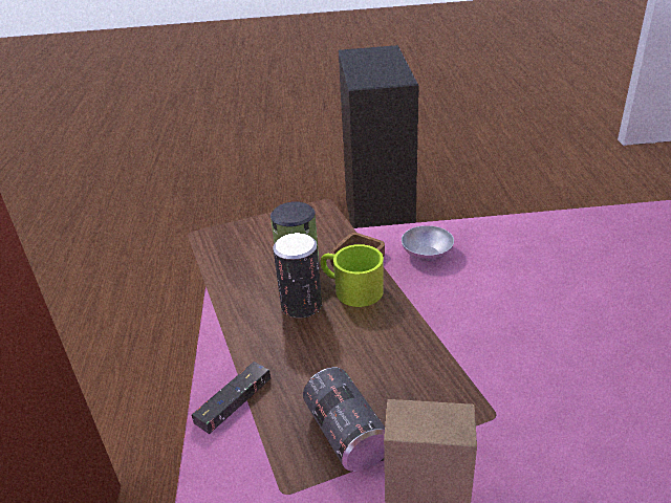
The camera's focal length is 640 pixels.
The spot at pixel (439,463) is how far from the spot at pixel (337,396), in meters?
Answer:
Around 0.195 m
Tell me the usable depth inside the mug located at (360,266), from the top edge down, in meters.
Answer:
Around 0.062 m
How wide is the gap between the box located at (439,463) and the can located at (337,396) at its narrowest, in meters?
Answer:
Around 0.039 m
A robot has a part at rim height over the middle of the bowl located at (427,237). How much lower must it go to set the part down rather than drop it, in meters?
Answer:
Around 0.029 m
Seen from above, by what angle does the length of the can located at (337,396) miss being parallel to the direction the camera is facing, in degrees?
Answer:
Around 24°
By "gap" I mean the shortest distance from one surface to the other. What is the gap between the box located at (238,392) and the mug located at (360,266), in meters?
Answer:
Around 0.190 m
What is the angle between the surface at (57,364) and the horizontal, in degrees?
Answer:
Around 90°
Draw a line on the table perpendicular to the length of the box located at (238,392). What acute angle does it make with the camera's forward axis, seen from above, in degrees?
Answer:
Around 52°
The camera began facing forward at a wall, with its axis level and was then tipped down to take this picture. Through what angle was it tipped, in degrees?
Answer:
Around 35°
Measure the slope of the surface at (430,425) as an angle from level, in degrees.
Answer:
Around 0°
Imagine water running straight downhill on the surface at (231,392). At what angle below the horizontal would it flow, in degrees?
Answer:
Around 0°
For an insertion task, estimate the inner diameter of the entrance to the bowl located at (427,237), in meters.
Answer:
Around 0.088 m
